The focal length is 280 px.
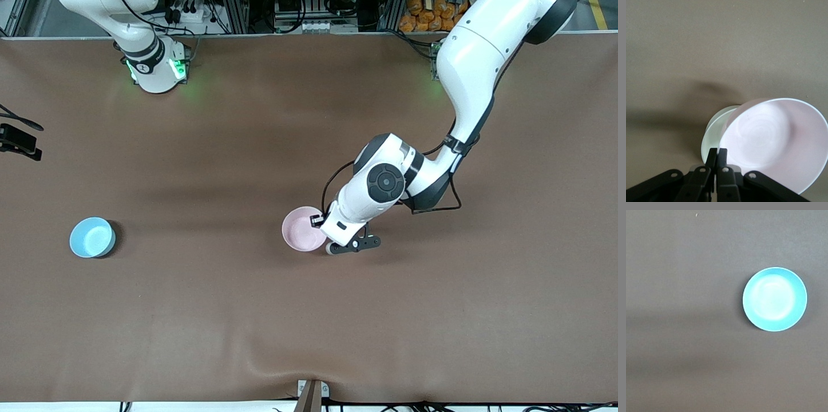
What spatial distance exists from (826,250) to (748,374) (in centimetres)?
29.4

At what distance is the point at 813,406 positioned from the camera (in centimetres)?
58.6

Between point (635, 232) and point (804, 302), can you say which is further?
point (635, 232)

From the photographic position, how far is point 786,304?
0.551 metres

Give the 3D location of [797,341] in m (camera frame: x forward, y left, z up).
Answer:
(0.572, -0.147, -0.064)

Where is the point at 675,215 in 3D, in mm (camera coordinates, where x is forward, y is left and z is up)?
(553, 98, 181)

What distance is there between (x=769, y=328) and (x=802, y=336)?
78 millimetres

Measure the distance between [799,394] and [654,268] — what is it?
15.78 inches

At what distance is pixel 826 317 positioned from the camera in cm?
56.4

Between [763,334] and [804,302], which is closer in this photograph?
[804,302]

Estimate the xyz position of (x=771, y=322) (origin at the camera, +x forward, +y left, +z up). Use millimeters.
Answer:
(554, -88, -23)

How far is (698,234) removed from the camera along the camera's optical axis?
0.556m

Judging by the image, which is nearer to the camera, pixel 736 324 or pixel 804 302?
pixel 804 302

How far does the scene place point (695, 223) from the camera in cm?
55.4

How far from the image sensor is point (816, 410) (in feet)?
1.924

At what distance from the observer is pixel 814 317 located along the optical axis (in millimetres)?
565

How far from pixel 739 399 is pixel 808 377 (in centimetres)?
15.4

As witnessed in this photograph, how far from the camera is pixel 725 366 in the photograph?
0.584 metres

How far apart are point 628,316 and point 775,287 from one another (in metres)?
0.303

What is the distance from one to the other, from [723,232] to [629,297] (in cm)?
22.6

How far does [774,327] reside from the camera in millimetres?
547
